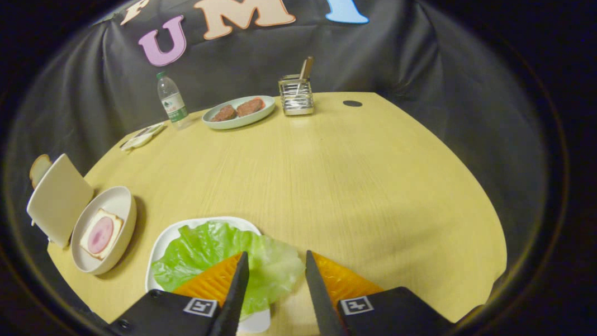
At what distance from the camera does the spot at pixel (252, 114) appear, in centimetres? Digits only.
40.8

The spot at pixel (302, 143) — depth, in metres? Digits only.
0.329

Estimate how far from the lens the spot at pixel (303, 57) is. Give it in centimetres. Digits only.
60.5

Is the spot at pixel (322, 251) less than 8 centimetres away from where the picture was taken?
no

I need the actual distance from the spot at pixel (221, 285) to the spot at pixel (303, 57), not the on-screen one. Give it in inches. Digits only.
31.2

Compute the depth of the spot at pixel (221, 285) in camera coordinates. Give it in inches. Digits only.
3.2

